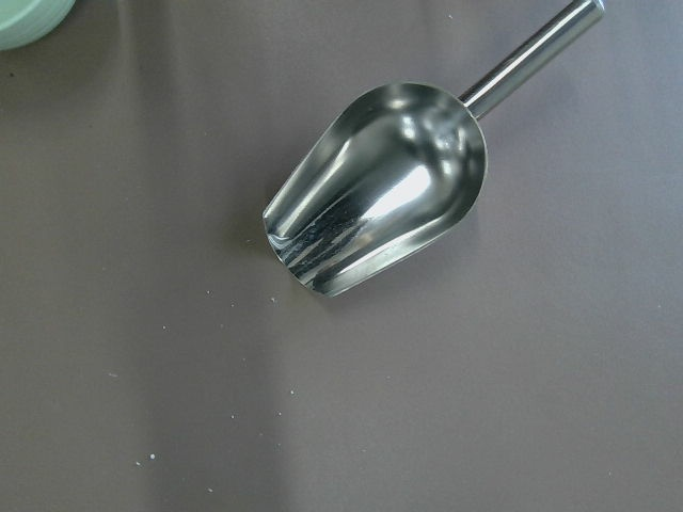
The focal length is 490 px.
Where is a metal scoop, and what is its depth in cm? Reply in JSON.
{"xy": [374, 192], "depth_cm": 30.6}
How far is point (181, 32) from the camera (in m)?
0.333
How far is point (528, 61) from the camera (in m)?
0.287
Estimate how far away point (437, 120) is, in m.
0.296
